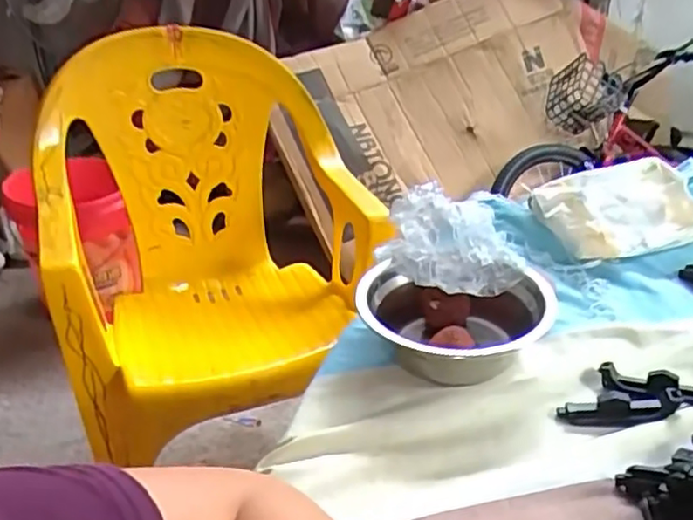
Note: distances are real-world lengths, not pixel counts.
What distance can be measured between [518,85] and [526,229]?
168.3cm

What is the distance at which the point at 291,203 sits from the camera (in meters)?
2.485

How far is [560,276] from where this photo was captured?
0.573 metres

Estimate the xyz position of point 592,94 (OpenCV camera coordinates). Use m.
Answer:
(0.780, -0.519, 2.118)

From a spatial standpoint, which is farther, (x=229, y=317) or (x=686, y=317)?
(x=229, y=317)

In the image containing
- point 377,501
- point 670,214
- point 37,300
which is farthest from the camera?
point 37,300

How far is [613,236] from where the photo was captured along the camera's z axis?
0.587 m

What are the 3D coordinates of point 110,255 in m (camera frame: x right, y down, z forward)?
(-0.675, -0.008, 2.008)

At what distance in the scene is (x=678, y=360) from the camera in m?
0.465

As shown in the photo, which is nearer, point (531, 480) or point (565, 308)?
point (531, 480)

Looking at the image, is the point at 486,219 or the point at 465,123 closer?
the point at 486,219

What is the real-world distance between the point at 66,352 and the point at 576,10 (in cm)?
219.4

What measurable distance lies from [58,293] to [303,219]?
1438 millimetres

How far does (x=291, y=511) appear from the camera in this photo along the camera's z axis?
0.281 m

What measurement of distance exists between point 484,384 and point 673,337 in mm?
159

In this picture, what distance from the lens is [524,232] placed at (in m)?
0.616

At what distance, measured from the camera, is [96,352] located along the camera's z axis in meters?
1.102

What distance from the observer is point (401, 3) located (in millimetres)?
2575

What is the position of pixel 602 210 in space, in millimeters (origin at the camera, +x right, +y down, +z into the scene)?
(239, -45, 612)

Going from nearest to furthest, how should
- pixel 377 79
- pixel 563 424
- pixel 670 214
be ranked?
pixel 563 424 < pixel 670 214 < pixel 377 79

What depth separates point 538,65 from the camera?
7.681ft

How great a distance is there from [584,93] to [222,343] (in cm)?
146.8

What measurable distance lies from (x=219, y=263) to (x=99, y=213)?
59.5 centimetres
